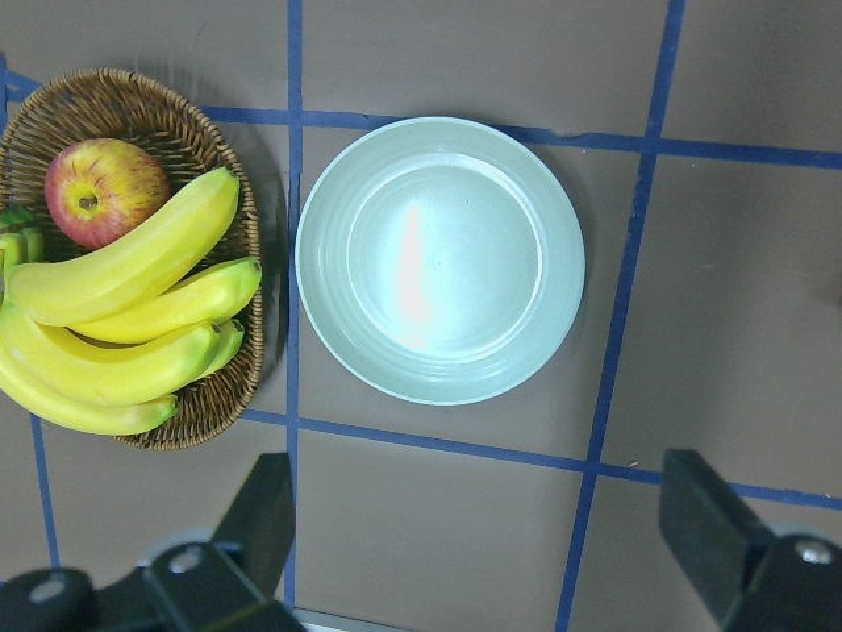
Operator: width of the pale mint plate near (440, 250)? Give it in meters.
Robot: 0.195
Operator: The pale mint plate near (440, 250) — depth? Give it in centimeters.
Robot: 42.7
